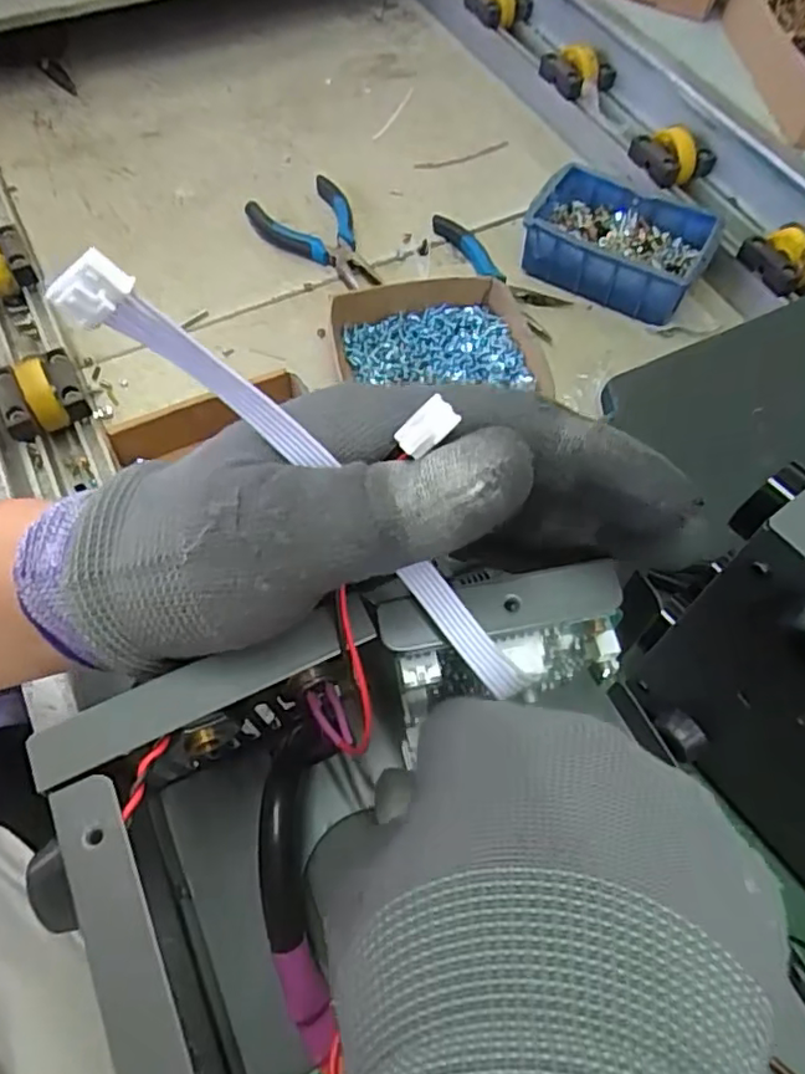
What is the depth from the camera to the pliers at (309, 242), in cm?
62.7
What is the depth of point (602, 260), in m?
0.579
